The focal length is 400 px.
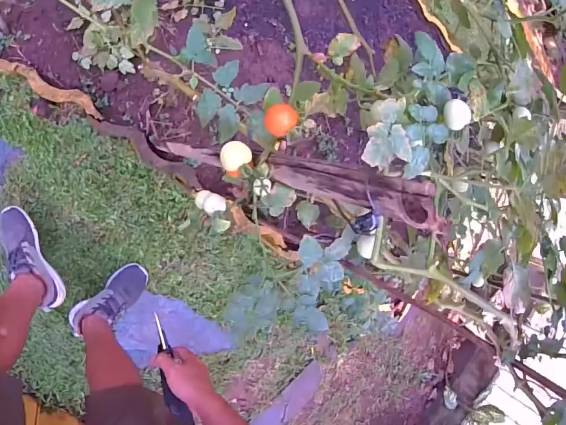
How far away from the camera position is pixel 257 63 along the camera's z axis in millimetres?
1050

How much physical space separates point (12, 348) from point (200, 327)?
2.282 feet

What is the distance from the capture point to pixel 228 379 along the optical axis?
1.35 m

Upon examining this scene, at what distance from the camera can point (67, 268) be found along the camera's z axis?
99.2cm

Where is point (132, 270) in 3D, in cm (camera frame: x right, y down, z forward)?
(-42.0, 16.7, 105.5)

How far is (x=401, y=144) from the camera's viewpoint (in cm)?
25.7

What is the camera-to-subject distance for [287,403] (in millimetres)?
1530

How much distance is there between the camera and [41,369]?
1.01m

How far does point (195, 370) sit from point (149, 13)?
48.5cm

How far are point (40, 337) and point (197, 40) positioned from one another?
1.04 metres

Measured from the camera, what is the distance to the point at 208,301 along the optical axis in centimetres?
121.8

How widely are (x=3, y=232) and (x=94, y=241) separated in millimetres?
262

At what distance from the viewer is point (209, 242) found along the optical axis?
119.3 centimetres

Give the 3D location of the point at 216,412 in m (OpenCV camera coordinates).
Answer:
(-0.076, 0.279, 0.502)

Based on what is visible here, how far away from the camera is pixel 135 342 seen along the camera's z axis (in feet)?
3.67

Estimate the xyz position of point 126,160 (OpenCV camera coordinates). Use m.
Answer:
(-0.421, -0.145, 1.016)
